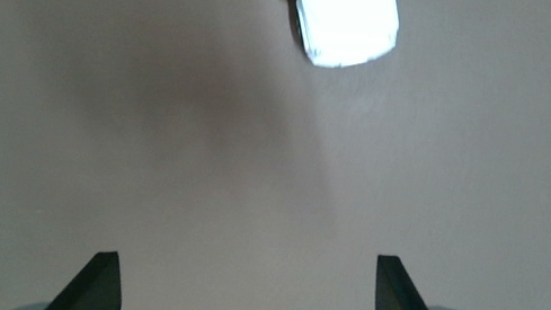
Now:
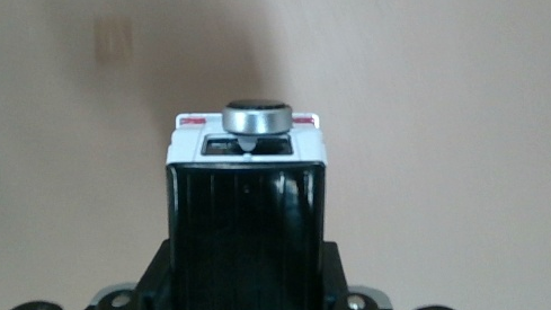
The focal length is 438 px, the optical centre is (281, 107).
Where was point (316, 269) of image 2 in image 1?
on the gripper
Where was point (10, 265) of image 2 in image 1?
[163, 220]
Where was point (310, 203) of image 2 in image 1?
moved
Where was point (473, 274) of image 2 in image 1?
out of view
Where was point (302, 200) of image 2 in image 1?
moved
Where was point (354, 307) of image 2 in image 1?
on the gripper
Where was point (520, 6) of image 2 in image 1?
out of view
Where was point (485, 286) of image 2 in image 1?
out of view
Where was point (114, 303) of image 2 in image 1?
on the gripper
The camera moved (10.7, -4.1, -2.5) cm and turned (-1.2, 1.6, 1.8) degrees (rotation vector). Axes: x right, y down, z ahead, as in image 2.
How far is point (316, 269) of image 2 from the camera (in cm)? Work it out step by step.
Match in image 1: it moves with the camera, so can't triangulate
Estimated depth ≈ 12.9 cm
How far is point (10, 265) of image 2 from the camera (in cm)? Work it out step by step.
Match in image 1: (163, 220)
Lens distortion: small
Corrected for the turn = (163, 220) rotated by (1.2, -1.6, -1.8) degrees = (154, 215)
Parallax in x = 154 - 10 = 144 px
Pixels from centre = 154 - 281 = -127 px
Depth = (focal length · move right - pixels from centre · move ahead) / parallax = (438 · 10.7 - (-127) · (-2.5)) / 144 = (4686.6 - 317.5) / 144 = 4369.1 / 144 = 30.3 cm
